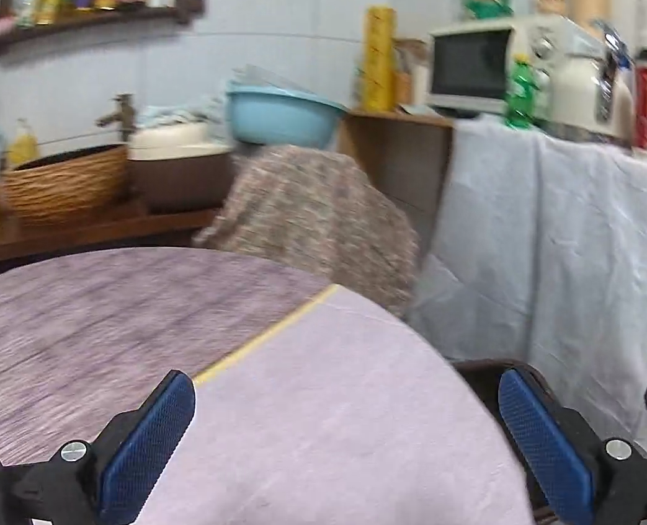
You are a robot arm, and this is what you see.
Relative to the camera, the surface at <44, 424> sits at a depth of 23.8 centimetres.
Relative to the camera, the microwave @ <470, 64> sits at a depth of 81.0 centimetres.
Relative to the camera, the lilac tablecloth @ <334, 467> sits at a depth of 23.8 centimetres.
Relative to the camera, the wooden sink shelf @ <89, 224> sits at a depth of 72.5 centimetres.
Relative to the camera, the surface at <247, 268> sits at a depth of 52.6 centimetres.
